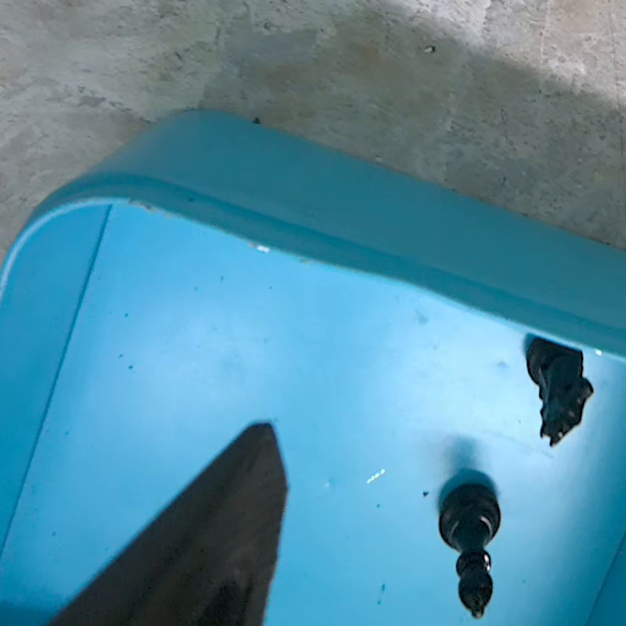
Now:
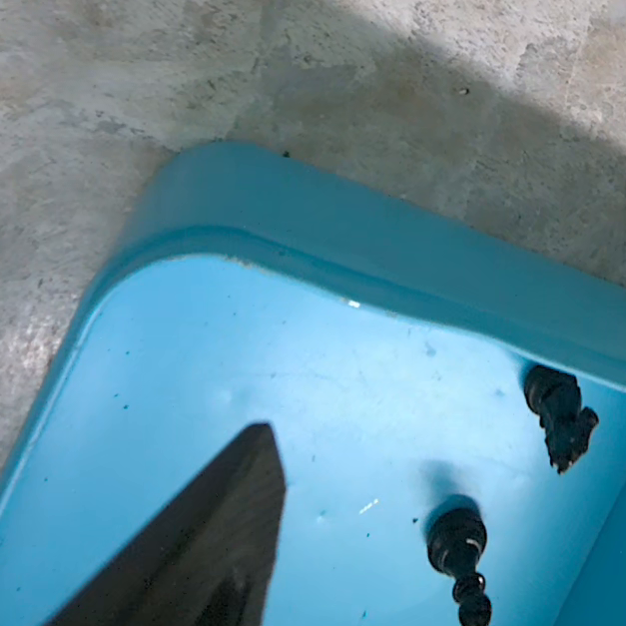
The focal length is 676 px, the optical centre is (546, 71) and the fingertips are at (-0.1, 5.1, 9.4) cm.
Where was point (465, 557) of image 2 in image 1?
[476, 534]
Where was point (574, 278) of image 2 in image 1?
[572, 242]
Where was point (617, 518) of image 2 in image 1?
out of view
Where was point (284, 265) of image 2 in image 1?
[194, 211]
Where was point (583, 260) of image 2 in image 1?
[581, 223]
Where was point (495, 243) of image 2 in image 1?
[481, 206]
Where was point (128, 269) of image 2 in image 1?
[42, 213]
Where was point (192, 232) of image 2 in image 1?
[107, 181]
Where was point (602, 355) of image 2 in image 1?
[595, 323]
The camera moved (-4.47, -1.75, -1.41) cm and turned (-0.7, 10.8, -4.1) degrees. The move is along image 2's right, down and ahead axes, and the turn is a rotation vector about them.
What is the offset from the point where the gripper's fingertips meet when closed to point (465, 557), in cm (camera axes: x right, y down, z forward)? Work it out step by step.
Match in image 1: (476, 534)
Lens distortion: small
Without the rotation = (476, 534) rotated by (0.7, -10.8, 4.1) degrees = (310, 531)
Shift in x = 310 - 465 = -155 px
Pixels from centre = 310 - 546 = -236 px
Depth = (focal length * move right - pixels from centre * move ahead) / shift = (676 * (-4.47) - (-236) * (-1.41)) / (-155) = (-3021.72 - 332.76) / (-155) = -3354.48 / (-155) = 21.6 cm
Right of the camera: about -2.6 cm
Down from the camera: about 14.5 cm
From the fingertips = (right, down, depth) - fingertips = (-2.6, 14.5, 21.6) - (-0.1, 5.1, 9.4) = (-2.5, 9.4, 12.2) cm
Is that point where the fingertips would close? no
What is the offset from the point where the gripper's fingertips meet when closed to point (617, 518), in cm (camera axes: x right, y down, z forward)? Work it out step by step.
Match in image 1: out of view, so can't triangulate
Depth by eye: about 24.2 cm
Right of the camera: about 2.6 cm
Down from the camera: about 15.0 cm
From the fingertips = (right, down, depth) - fingertips = (2.6, 15.0, 24.2) - (-0.1, 5.1, 9.4) = (2.7, 9.9, 14.8) cm
Is that point where the fingertips would close? no
